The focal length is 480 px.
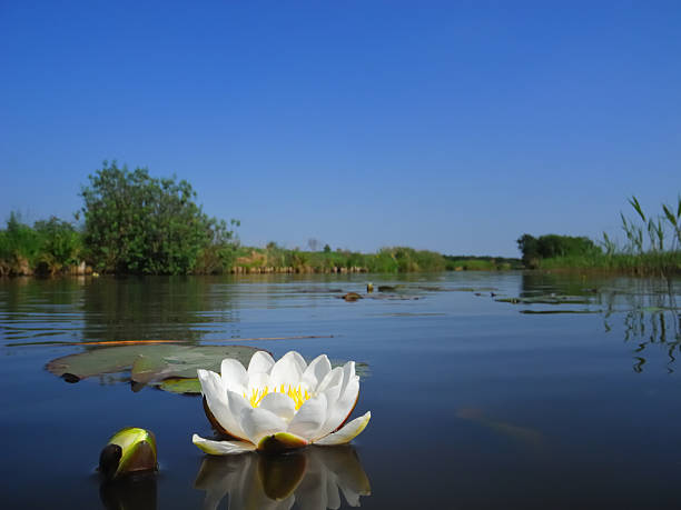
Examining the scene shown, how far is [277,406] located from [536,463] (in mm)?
681

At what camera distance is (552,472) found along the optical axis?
1.18m

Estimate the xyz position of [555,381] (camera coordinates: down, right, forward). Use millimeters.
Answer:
(580, 985, 2211)

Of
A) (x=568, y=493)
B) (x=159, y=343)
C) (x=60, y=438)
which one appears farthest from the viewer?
(x=159, y=343)

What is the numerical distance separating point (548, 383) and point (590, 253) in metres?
17.9

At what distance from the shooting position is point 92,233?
2155 cm

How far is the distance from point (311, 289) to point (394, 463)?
31.4ft

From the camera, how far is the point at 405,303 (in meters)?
6.97

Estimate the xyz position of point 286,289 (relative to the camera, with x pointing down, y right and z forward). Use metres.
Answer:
(0.78, -1.22, 10.96)

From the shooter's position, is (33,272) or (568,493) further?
(33,272)

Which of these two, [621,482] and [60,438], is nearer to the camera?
[621,482]

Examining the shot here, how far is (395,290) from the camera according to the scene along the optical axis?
998 centimetres

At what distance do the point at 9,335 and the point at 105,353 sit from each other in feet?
5.15

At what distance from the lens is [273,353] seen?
116 inches

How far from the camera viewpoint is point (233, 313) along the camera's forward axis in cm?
561

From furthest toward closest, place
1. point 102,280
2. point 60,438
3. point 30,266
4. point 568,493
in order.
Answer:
point 30,266 > point 102,280 > point 60,438 > point 568,493

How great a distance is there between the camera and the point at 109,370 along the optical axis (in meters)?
2.35

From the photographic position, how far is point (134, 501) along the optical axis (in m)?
1.04

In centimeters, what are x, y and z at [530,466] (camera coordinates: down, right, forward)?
(54, 48, 123)

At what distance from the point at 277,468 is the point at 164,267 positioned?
22061 millimetres

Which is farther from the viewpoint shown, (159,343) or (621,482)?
(159,343)

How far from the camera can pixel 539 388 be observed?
2.08 m

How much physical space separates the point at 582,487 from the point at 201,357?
1.85m
